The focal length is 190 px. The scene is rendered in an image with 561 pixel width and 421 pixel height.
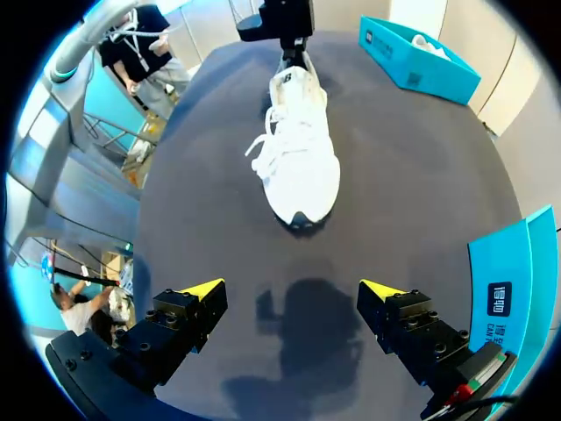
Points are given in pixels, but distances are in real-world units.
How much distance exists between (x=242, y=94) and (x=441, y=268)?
54.8cm

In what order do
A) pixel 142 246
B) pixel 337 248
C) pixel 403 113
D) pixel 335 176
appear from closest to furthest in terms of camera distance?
1. pixel 335 176
2. pixel 337 248
3. pixel 142 246
4. pixel 403 113

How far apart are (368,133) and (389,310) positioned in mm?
315

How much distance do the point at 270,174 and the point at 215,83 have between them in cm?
45.5

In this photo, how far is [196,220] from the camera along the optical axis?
277 millimetres

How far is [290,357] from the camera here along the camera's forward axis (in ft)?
0.66

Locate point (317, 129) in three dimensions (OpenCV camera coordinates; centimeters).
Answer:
(3.1, -10.9, 21.4)

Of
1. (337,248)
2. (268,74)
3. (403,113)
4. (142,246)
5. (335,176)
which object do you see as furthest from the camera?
(268,74)

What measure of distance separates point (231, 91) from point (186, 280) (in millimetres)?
449

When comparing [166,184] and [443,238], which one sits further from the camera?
[166,184]

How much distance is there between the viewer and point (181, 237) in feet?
0.89

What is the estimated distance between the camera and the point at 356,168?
27.6cm

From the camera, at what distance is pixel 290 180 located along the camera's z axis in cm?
20.6

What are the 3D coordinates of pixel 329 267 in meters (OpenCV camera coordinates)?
(0.048, 0.069, 0.235)

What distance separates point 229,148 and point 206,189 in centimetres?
8.8

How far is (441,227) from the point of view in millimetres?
230

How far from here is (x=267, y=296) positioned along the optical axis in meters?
0.23

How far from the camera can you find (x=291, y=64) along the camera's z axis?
21.9cm

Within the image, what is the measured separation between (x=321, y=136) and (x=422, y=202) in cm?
19.6

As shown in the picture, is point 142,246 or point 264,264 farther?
point 142,246

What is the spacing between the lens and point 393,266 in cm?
22.5

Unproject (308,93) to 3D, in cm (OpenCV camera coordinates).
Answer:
(2.1, -17.2, 21.8)

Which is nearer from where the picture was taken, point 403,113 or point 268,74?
point 403,113
